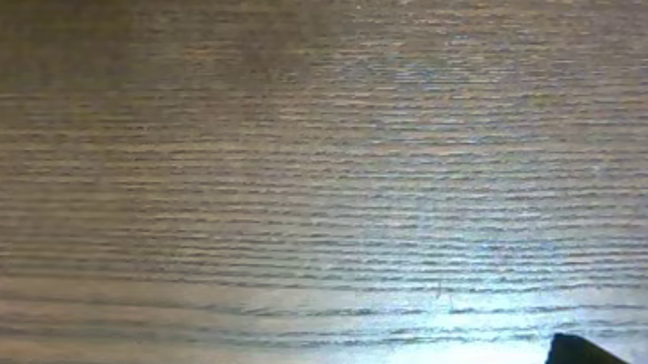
Give me the range from the camera to pixel <645, 241>.
18.1 cm.
How far away from the viewer does pixel <461, 147> sit?
16.5 cm.
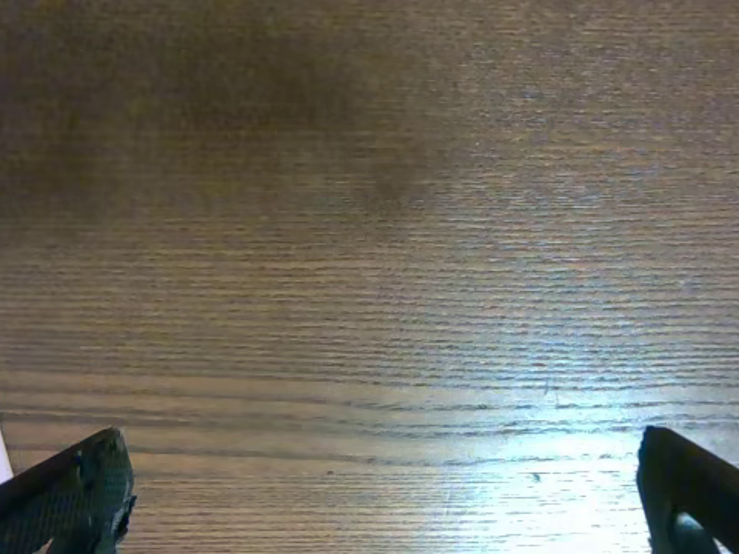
Give me the range from the camera to pixel <408, 419>.
16.6 cm.
How far away from the viewer does pixel <655, 130> sit?
15.0 cm.
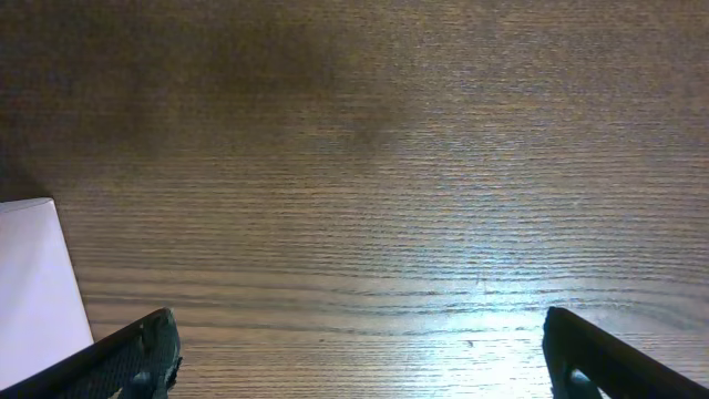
Give me the range from the camera to pixel <473, 300>.
16.7 cm.
How far away from the viewer does pixel <512, 203> sit?
15.9 cm.
